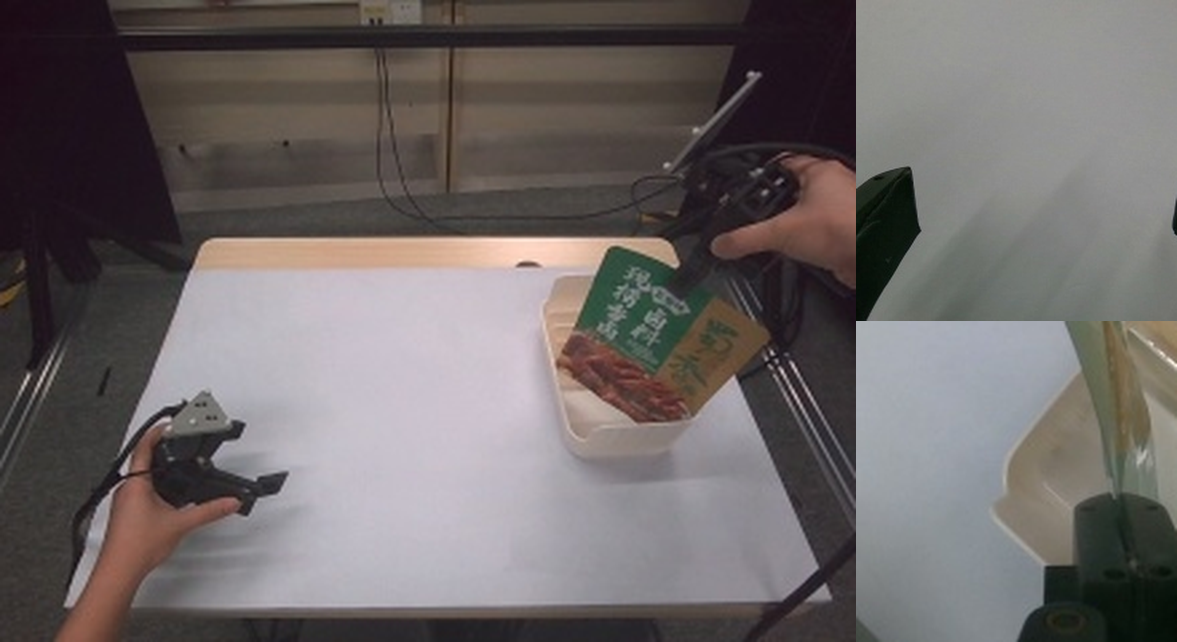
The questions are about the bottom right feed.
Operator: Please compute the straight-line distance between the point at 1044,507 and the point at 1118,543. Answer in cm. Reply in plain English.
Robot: Looks like 23.5cm.
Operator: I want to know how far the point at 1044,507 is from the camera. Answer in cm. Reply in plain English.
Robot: I'd say 34.0cm.
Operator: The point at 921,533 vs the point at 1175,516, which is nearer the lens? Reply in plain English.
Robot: the point at 1175,516
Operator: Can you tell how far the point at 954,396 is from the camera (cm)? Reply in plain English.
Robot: Close to 36.9cm.
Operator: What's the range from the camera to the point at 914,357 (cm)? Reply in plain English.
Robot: Approximately 37.6cm.
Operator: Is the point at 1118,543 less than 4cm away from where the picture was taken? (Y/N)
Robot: N
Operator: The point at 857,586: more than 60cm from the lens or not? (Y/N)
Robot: N
